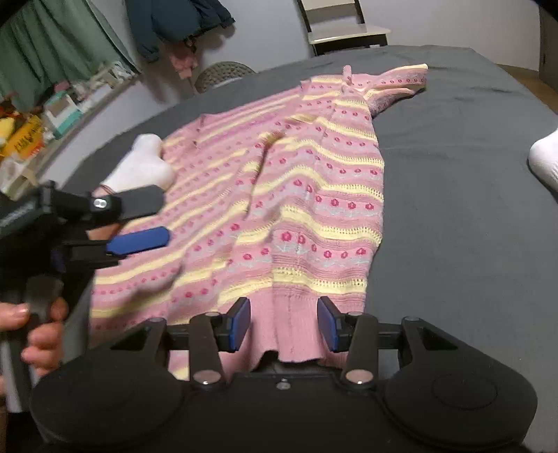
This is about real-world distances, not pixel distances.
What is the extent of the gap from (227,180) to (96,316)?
254 millimetres

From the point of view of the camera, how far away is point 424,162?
266mm

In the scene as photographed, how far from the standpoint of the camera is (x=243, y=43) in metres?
1.389

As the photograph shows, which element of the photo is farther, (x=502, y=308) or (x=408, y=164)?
(x=408, y=164)

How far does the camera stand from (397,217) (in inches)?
9.25

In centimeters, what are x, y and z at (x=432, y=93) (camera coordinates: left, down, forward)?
(-25.6, -25.2, 34.2)

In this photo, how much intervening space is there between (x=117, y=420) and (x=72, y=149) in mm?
1263

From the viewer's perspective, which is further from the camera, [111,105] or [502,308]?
[111,105]

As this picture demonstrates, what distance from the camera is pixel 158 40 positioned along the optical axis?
3.139ft

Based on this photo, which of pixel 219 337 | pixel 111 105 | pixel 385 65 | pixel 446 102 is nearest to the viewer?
pixel 219 337

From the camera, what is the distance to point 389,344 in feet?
0.285

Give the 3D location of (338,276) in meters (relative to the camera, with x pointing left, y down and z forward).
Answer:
(-0.042, 0.029, 0.201)

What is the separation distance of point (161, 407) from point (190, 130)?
548 millimetres

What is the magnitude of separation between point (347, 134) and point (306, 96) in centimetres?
17.6

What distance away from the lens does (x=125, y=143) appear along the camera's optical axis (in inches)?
26.39

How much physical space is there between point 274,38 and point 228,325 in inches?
73.76

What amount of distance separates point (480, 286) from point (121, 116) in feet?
5.165

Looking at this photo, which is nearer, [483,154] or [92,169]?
[483,154]

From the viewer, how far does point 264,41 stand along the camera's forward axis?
1378 mm

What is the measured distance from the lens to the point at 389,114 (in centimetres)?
33.4

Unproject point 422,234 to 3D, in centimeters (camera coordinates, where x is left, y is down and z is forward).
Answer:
(-12.8, -0.5, 21.8)

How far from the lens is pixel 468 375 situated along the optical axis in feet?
0.159

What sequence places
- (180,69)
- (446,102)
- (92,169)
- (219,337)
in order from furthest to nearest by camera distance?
(180,69)
(92,169)
(446,102)
(219,337)
